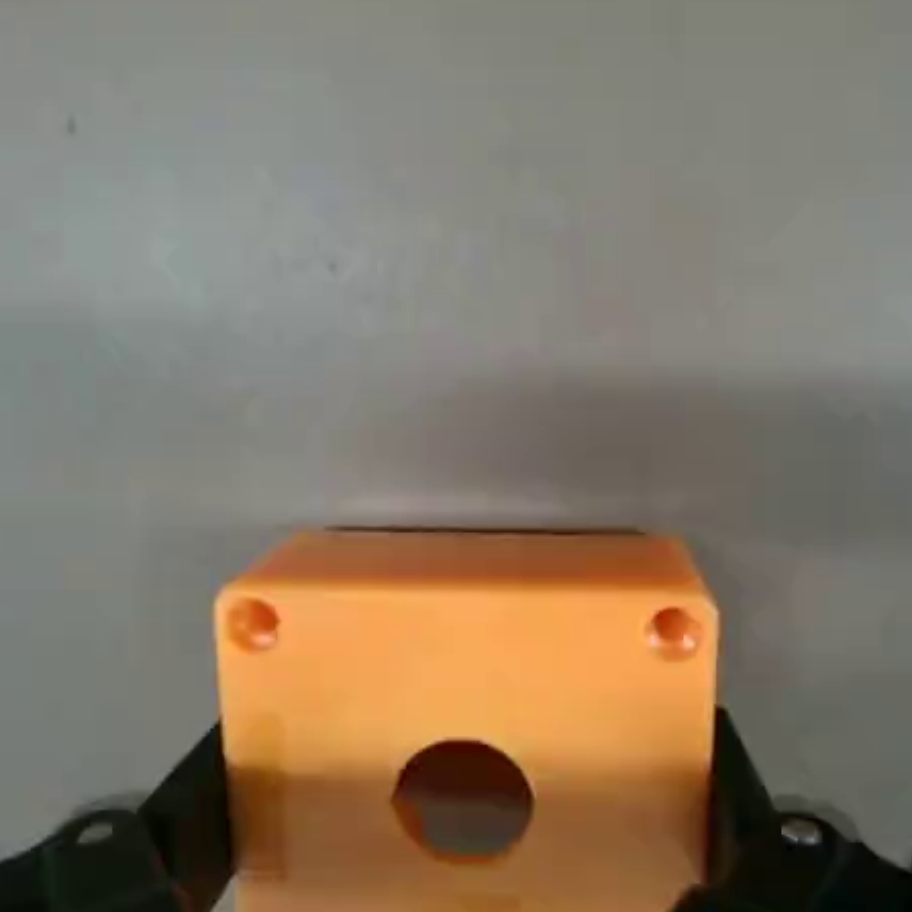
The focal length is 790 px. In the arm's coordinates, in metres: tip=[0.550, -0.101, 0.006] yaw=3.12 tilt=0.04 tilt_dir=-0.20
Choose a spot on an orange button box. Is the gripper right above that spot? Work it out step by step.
Orange button box: pixel (468, 729)
Spot straight below the gripper: (481, 727)
Offset right in the picture ~ 0.002 m
Offset up in the picture ~ 0.015 m
Picture right, in the arm's axes = (cos(yaw), sin(yaw)) = (cos(3.12), sin(3.12)) = (-1.000, 0.022)
Picture up, in the arm's axes = (-sin(yaw), cos(yaw)) = (-0.022, -1.000)
Move = offset right * picture right + offset up * picture up = 0.002 * (-1.000, 0.022) + 0.015 * (-0.022, -1.000) = (-0.002, -0.015) m
Target = tip + move = (0.550, -0.101) + (-0.002, -0.015) = (0.548, -0.116) m
Distance to move = sqrt((-0.002)**2 + (-0.015)**2) = 0.015 m
Lined up (within 0.02 m)? 0.015 < 0.02, so yes
